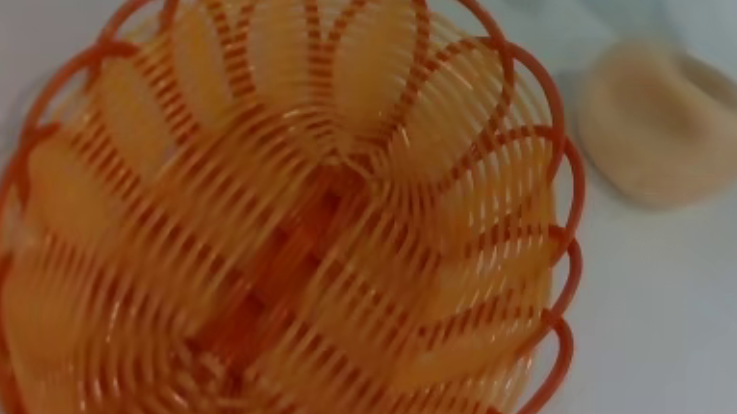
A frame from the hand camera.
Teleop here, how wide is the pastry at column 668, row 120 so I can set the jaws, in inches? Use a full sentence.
The pastry at column 668, row 120 is approximately 2.3 in in width.
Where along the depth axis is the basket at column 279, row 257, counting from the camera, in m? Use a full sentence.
From the viewpoint of this photo, the basket at column 279, row 257 is 0.299 m away.
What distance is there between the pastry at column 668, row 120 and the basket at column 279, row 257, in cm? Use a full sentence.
The pastry at column 668, row 120 and the basket at column 279, row 257 are 13.9 cm apart.
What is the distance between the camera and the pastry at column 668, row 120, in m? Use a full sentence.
The range from the camera to the pastry at column 668, row 120 is 0.371 m.
